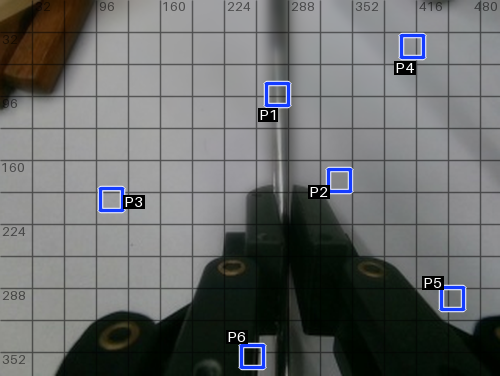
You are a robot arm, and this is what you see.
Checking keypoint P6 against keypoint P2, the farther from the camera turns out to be keypoint P2.
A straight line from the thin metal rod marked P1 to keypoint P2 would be 4.0 cm long.
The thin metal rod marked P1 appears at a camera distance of 12.7 cm.
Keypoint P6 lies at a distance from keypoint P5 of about 8.5 cm.
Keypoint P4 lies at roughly 13.4 cm from the camera.
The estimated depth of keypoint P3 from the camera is 11.9 cm.
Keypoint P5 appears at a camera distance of 10.4 cm.
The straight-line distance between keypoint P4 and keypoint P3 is 12.9 cm.
